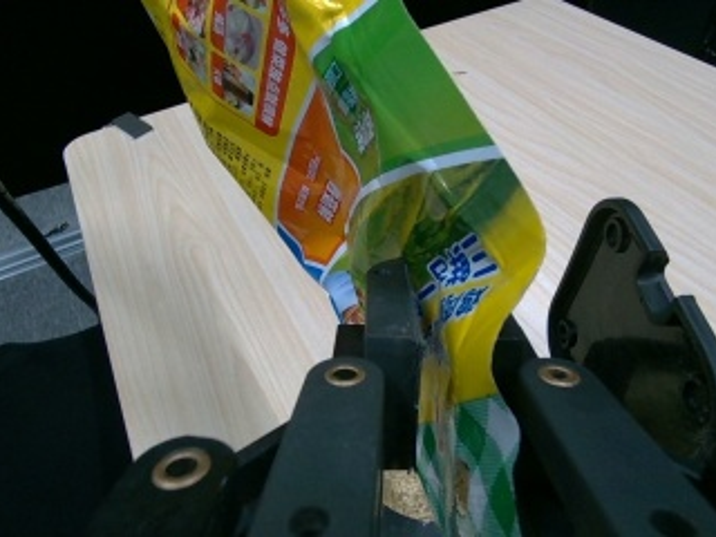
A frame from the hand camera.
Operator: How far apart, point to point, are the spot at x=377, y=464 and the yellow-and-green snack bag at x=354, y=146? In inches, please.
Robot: around 2.6in
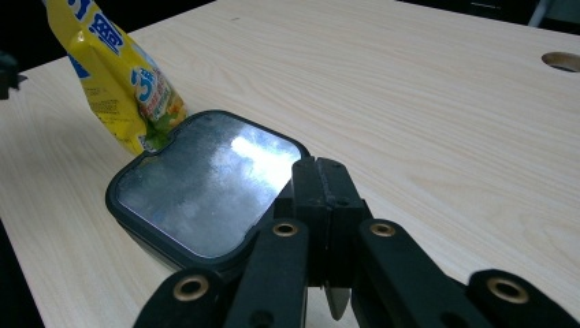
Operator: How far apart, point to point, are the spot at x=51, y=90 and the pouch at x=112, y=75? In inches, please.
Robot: around 11.2in
